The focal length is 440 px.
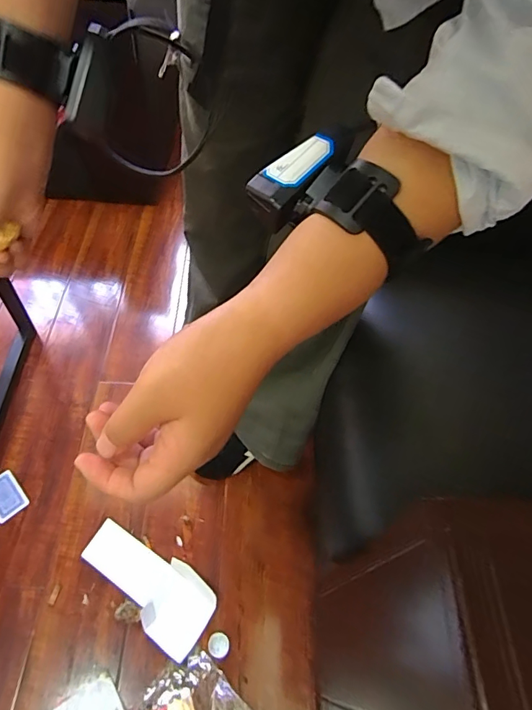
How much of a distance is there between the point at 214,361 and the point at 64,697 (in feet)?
2.316

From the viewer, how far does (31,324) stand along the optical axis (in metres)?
0.939

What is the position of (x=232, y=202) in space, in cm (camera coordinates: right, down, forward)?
(-4.6, -20.0, 56.6)

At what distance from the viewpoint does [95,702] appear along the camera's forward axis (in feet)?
2.082

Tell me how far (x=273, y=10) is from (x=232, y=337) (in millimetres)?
362

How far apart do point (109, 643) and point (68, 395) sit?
451 millimetres

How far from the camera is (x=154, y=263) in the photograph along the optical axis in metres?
1.094

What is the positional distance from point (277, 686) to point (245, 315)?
2.210 ft

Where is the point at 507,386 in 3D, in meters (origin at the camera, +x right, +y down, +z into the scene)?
(0.434, 0.055, 0.821)

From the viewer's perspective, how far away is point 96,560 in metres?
0.729

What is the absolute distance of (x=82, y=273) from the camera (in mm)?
1052

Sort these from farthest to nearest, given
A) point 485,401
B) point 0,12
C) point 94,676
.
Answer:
point 485,401
point 94,676
point 0,12

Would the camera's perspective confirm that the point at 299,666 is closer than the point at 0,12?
No

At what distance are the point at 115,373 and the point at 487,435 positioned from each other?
724 millimetres

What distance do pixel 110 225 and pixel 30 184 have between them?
887 millimetres

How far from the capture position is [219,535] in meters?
0.773

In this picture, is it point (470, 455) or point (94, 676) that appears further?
point (470, 455)

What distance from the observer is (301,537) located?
0.793 meters

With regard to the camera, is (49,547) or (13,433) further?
(13,433)

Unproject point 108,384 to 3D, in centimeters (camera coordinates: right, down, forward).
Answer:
(-33.5, 6.2, 90.9)

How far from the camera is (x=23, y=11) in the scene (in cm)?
27.8

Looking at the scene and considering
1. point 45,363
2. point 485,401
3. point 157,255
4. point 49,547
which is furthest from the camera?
point 157,255

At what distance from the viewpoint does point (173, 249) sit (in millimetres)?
1148
